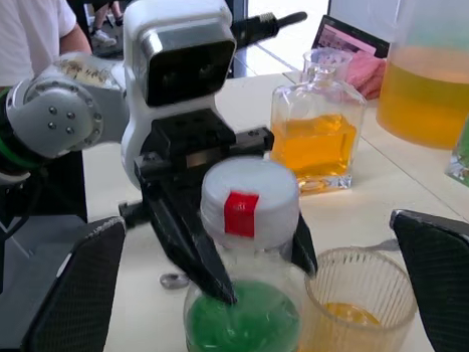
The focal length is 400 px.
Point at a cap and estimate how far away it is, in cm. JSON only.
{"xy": [249, 207], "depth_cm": 13.2}
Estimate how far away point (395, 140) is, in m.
0.574
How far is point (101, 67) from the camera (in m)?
0.281
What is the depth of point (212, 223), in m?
0.143
